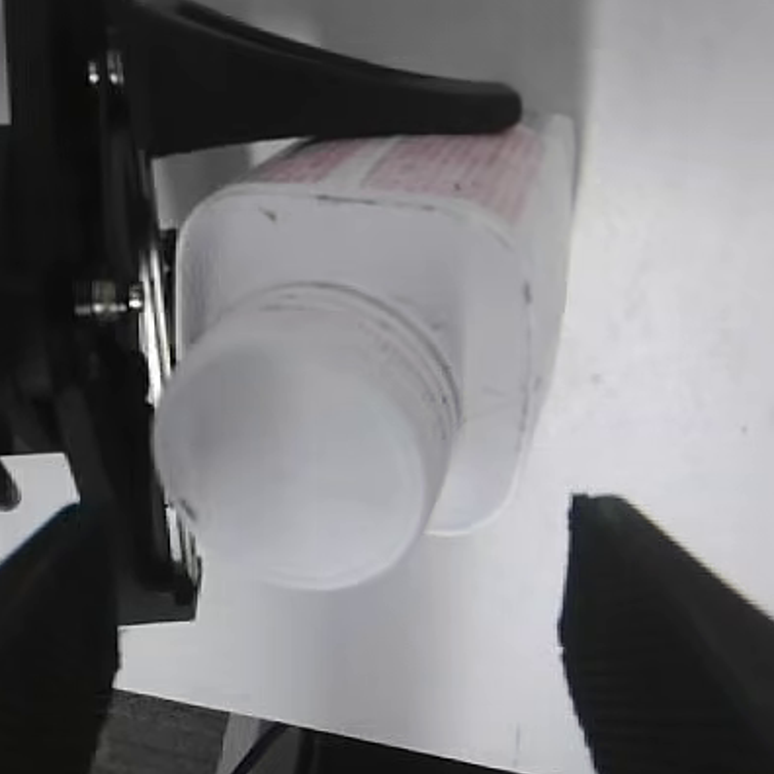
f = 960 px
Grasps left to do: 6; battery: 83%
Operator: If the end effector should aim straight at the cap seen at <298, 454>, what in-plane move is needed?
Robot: 0.2 in left, 0.6 in up
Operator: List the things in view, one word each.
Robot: Bottle, cap, label, gripper, surface
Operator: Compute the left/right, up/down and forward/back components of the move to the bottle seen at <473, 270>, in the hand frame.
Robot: 0.8 in right, 1.2 in up, 1.1 in forward
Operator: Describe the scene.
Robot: A black mechanical gripper is next to a white container with a round white top and reddish printing on its side. The surface around it is white, and two dark gripper fingers show at the lower left and right edges. A darker area is visible along the bottom.
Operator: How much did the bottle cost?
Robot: I can't tell the bottle's price from the photo.
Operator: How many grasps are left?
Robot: There are 6 grasps left to do.
